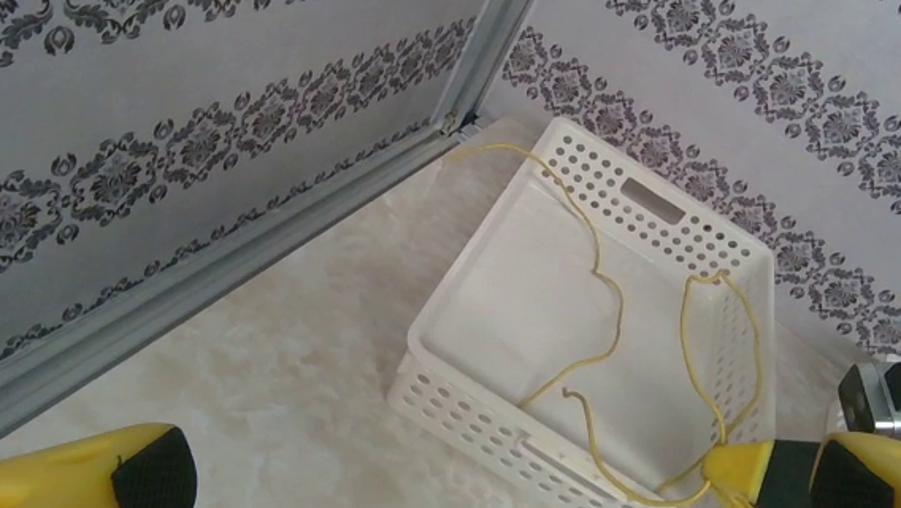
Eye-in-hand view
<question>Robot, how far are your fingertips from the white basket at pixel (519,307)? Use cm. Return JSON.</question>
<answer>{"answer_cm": 44}</answer>
